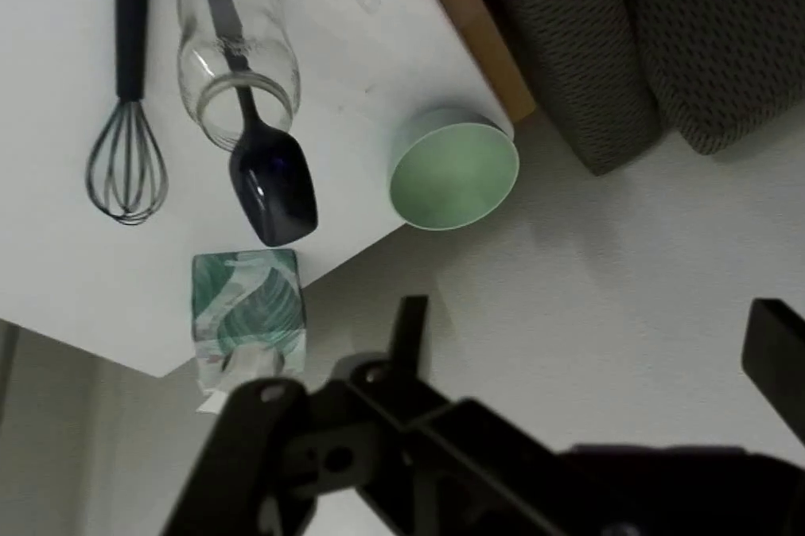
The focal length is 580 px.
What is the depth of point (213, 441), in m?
0.094
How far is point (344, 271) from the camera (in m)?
1.140
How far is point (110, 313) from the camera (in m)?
0.731
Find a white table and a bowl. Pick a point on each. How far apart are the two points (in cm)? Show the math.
White table: pixel (44, 162), depth ≈ 55.1 cm
Bowl: pixel (456, 176), depth ≈ 69.2 cm
Offset in the image plane ≈ 38.1 cm
Depth offset = 69.2 - 55.1 = 14.1 cm
Total distance = √(offset in the image plane² + depth offset²) = √(38.1² + 14.1²) = 40.6 cm
